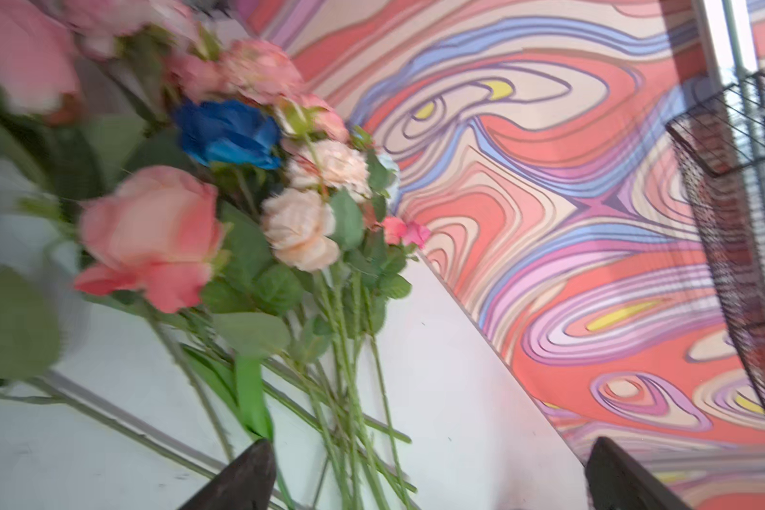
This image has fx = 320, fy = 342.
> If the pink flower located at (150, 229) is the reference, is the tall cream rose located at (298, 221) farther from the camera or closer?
Farther
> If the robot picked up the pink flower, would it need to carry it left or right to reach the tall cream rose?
Right
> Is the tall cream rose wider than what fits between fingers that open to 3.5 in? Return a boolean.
False
